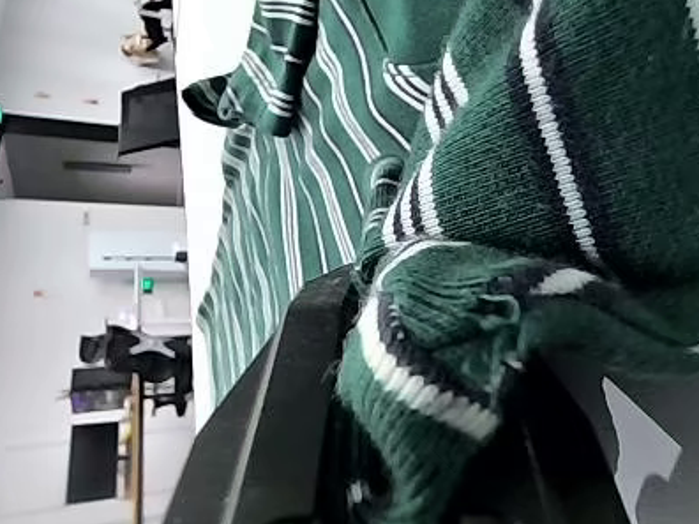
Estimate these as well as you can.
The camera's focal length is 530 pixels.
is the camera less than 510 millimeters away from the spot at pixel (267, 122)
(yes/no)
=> Yes
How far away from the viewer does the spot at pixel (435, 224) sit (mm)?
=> 69
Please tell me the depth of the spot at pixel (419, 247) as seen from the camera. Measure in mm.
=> 65
